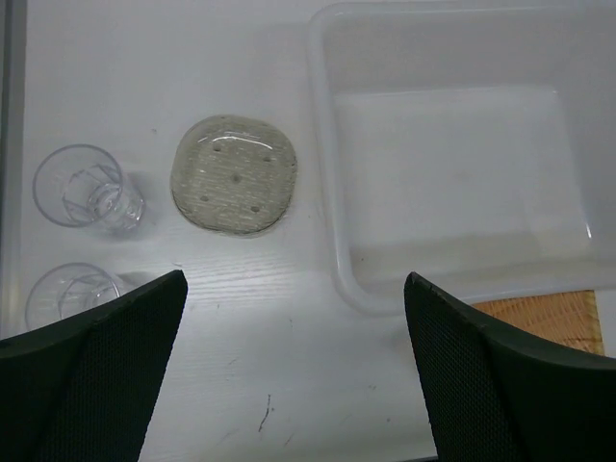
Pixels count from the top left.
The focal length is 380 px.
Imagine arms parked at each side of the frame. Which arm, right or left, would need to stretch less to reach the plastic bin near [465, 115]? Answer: right
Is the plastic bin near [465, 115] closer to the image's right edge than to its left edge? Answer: yes
